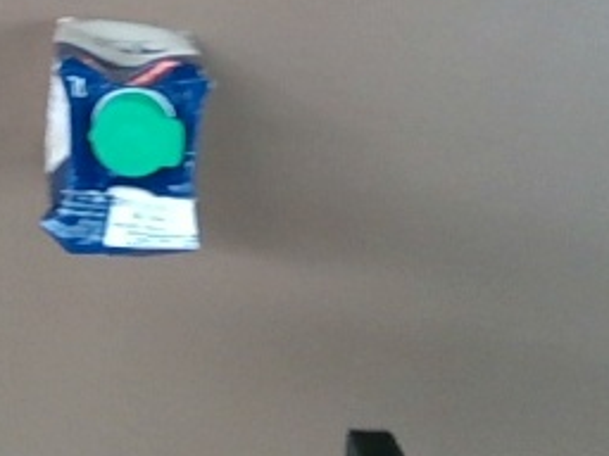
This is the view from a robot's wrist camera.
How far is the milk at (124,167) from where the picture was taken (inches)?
It's 13.5 inches away.

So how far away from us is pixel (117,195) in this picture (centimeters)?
Close to 34.9 centimeters.

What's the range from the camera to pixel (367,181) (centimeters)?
It's roughly 57.4 centimeters from the lens.

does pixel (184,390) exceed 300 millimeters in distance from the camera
yep

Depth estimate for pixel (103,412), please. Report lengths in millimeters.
Roughly 588 millimeters from the viewpoint.

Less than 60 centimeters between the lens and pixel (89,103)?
yep

